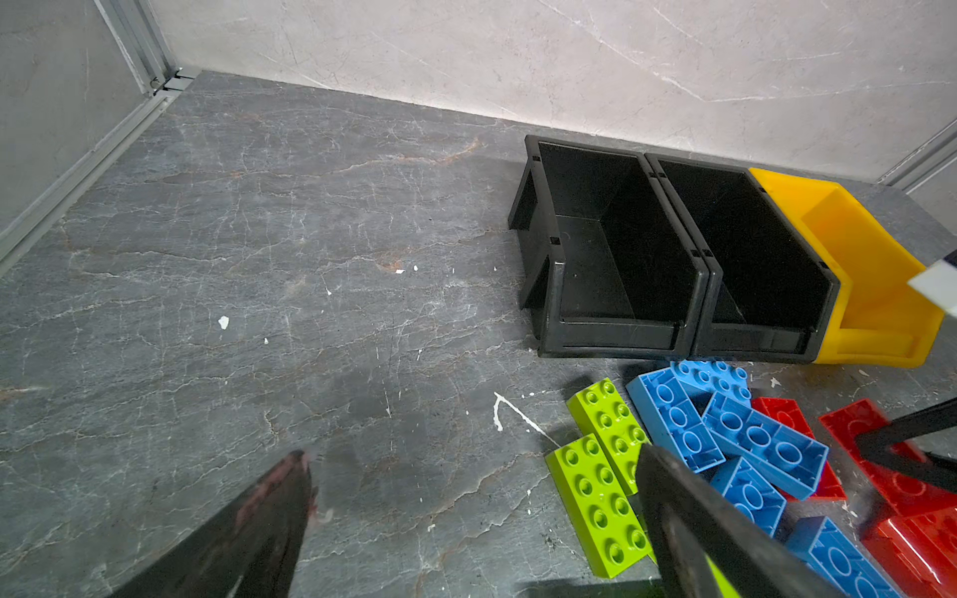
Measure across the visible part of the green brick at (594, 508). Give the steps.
True span ≈ 3.5 cm
Opposite edges: (571, 520), (624, 493)
Span in pixels = √((624 − 571)² + (520 − 493)²) = 59 px
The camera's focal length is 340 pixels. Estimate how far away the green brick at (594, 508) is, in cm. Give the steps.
Depth = focal length × true span ÷ span in pixels = 340 × 3.5 ÷ 59 = 20.2 cm
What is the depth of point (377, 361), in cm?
24.5
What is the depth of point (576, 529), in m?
0.203
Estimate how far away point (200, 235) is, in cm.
27.8
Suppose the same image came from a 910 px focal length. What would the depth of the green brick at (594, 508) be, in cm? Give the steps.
Depth = focal length × true span ÷ span in pixels = 910 × 3.5 ÷ 59 = 54.0 cm
